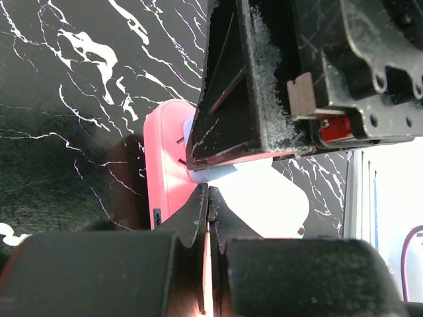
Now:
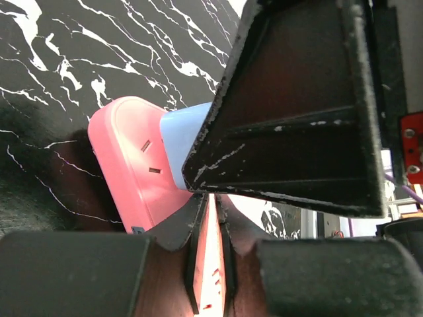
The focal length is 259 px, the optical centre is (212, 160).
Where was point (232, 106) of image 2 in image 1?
moved
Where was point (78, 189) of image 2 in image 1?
[122, 203]
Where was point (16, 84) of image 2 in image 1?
[90, 113]
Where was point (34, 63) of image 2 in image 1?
[105, 98]
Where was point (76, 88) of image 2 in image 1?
[134, 119]
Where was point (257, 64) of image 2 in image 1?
moved
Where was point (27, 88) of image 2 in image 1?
[97, 117]
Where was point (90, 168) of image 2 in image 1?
[134, 187]
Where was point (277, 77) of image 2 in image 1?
moved
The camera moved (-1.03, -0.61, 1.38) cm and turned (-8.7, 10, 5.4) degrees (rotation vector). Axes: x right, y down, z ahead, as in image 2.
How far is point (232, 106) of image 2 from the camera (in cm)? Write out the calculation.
Same point in image 1: it moved, so can't triangulate
Estimated depth ≈ 9.1 cm
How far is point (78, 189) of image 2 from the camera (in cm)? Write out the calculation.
Same point in image 1: (122, 203)
Lens distortion: small
Corrected for the turn = (122, 203) rotated by (8.7, -10, -5.4) degrees = (73, 176)
Disparity in y = 176 - 189 = -13 px
Pixels from centre = 176 - 160 = 16 px
Depth = (focal length × move down - pixels from centre × move ahead) / disparity = (259 × (-0.61) - 16 × 1.38) / (-13) = (-157.99 - 22.08) / (-13) = -180.07 / (-13) = 13.9 cm
